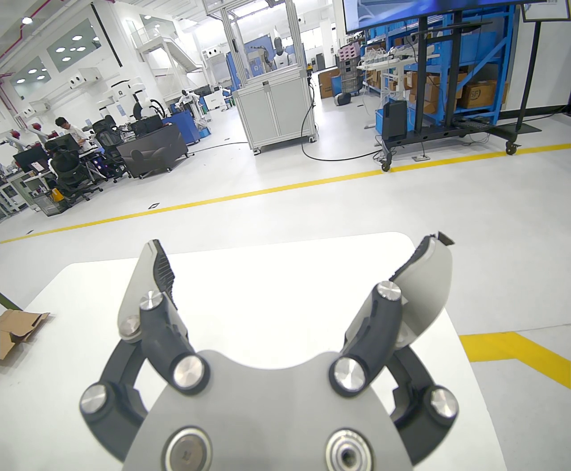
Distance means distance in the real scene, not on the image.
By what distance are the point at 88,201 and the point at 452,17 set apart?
17.229ft

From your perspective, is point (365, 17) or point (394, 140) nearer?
point (365, 17)

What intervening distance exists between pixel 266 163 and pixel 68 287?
7.828 feet

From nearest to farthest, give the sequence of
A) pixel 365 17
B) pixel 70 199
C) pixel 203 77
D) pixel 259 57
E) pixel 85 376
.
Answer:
pixel 85 376 < pixel 365 17 < pixel 259 57 < pixel 70 199 < pixel 203 77

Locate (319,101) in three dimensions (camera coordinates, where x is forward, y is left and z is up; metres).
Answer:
(5.053, -1.060, 3.095)

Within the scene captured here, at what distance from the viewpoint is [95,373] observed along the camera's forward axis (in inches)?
14.26

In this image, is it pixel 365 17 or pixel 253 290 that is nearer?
pixel 253 290

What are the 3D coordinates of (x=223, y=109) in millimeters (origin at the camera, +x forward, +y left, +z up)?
(5950, 1484, 3355)

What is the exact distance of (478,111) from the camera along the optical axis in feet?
6.518

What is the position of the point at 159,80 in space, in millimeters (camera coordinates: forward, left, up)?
(5030, 2861, 3623)

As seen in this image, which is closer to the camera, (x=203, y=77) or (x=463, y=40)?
(x=463, y=40)

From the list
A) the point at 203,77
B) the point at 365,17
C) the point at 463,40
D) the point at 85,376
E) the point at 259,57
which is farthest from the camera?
the point at 203,77

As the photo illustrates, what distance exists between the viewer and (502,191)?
1241 mm

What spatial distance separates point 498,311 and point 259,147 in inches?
111.10

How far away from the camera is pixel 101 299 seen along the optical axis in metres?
0.513

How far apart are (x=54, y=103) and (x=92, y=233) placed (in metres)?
5.905

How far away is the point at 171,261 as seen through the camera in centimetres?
55.3

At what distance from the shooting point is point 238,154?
130.09 inches

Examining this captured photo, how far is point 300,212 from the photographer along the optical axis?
5.464 feet

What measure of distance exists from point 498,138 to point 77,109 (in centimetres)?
849.3

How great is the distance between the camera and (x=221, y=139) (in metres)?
4.292

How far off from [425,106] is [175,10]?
682.3cm

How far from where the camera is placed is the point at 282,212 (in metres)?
1.734
